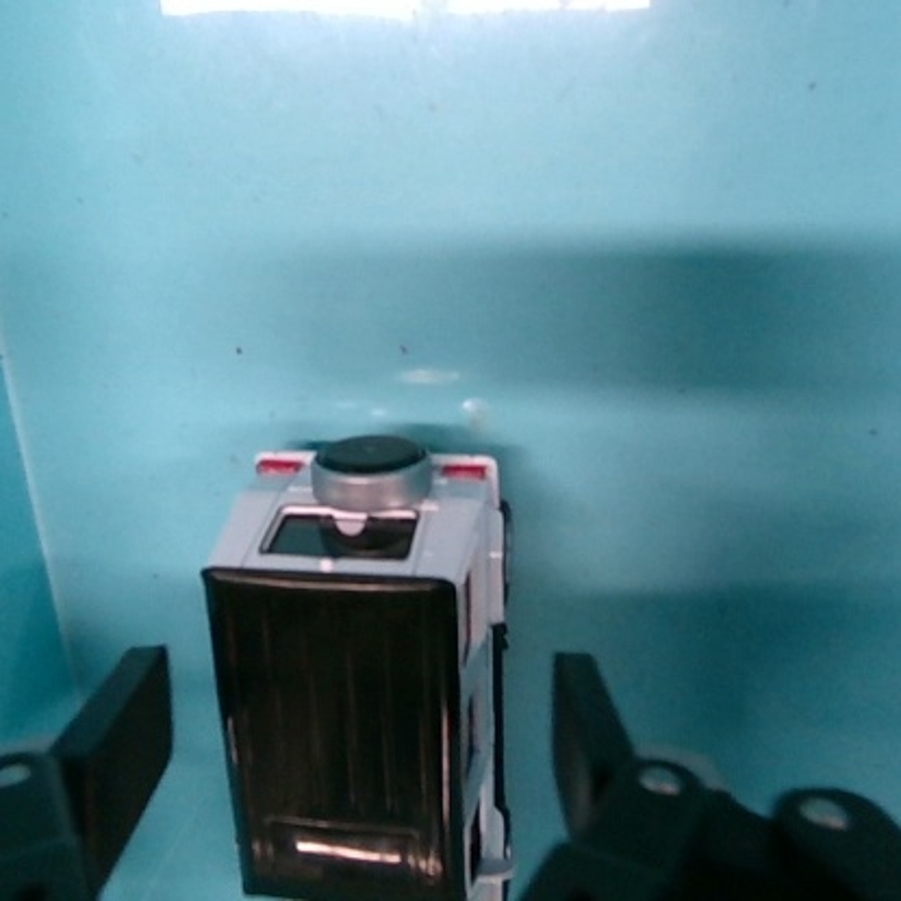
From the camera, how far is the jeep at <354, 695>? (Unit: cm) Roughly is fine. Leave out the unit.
14
